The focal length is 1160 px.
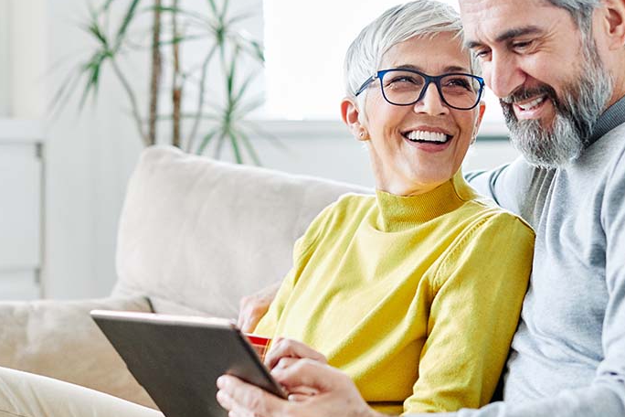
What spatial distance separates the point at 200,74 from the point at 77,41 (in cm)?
51

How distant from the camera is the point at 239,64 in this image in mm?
3959

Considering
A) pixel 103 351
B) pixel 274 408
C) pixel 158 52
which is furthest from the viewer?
pixel 158 52

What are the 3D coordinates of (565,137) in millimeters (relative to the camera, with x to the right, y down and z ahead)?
(317, -89, 1440)

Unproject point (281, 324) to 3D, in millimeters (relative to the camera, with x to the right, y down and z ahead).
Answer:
(-46, 174, 1754)

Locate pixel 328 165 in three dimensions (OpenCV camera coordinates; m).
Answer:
(0.06, -0.15, 3.99)

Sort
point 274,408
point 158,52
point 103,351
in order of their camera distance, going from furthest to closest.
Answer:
point 158,52, point 103,351, point 274,408

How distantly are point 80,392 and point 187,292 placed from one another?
541 mm

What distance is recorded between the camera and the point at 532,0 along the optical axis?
4.60 ft

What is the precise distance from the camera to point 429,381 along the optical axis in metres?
1.42

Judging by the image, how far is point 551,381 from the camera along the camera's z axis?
138 cm

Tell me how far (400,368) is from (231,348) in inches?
13.4

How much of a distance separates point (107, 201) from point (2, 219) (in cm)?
33

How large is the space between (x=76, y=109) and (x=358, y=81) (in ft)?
6.41

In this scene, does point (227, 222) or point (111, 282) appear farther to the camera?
point (111, 282)

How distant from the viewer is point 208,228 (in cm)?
223

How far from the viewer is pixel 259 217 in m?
2.14

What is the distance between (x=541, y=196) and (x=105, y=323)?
2.02ft

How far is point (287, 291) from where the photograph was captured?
181 cm

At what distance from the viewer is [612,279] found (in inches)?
49.5

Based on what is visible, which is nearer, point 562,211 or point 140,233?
point 562,211

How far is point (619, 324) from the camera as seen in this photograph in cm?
121

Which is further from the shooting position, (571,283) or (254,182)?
(254,182)
